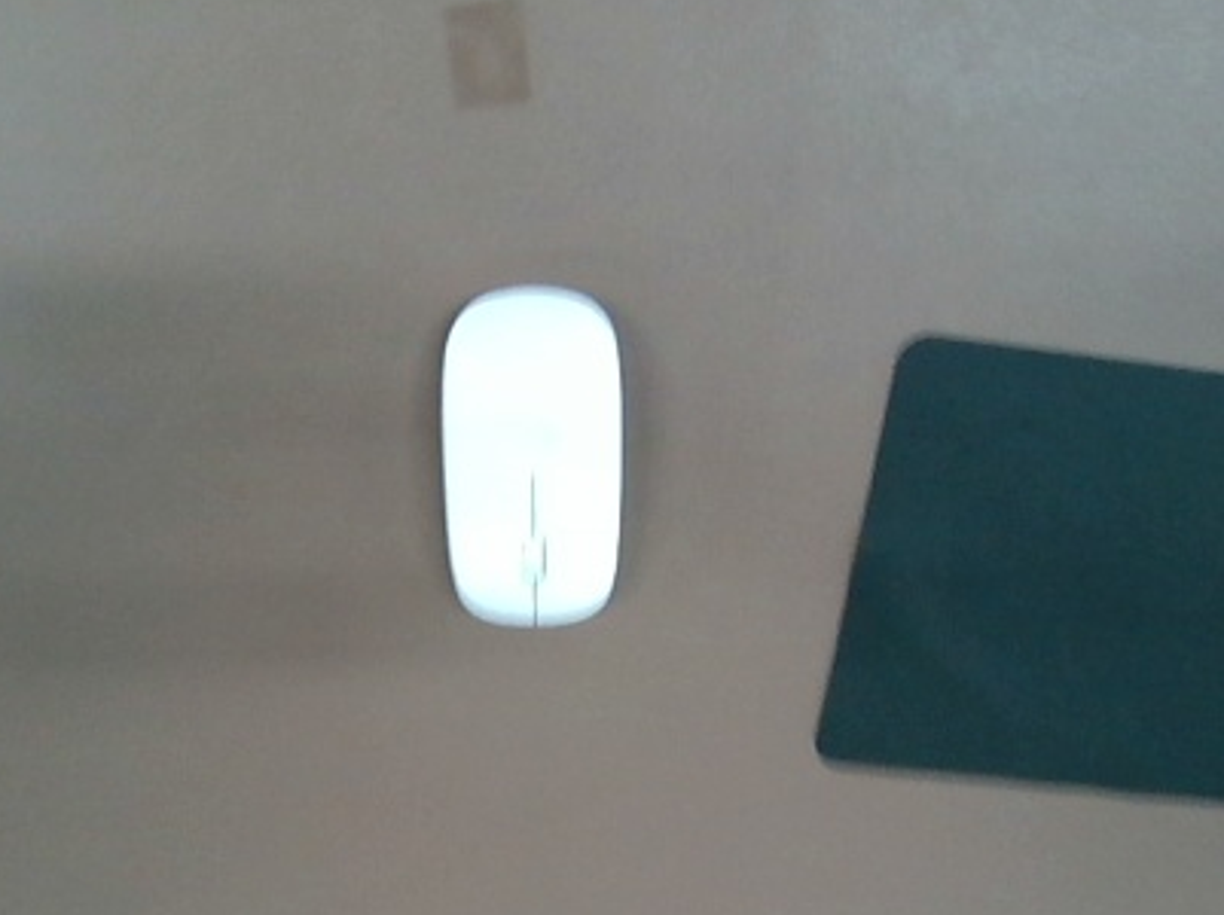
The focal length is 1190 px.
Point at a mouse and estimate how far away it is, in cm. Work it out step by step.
Location: (535, 452)
Endpoints: (532, 285), (532, 626)
Size in pixels = 626 - 285 = 341 px
Actual size: about 11.6 cm
Depth = focal length * actual size / size in pixels = 1190 * 11.6 / 341 = 40.5 cm
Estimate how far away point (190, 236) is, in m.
0.380
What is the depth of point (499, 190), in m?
0.377
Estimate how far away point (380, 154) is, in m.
0.373
